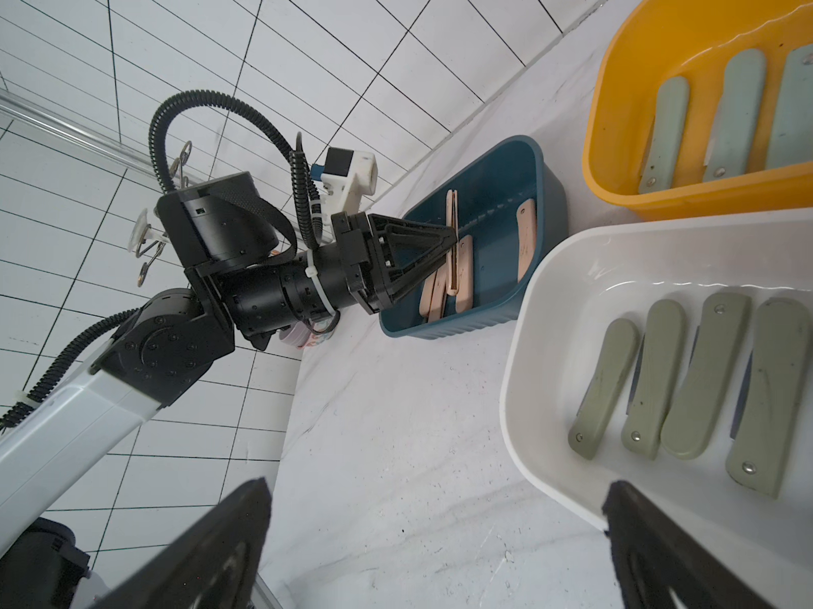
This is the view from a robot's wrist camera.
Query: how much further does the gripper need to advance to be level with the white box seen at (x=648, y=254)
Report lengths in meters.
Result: 0.155 m
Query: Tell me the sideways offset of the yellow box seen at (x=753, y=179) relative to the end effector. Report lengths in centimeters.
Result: right: 15.8 cm
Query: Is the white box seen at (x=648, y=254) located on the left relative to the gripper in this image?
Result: no
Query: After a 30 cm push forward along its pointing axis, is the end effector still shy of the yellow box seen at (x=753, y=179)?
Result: no
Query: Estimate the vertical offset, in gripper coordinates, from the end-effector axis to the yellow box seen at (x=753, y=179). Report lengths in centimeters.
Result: up: 6.4 cm
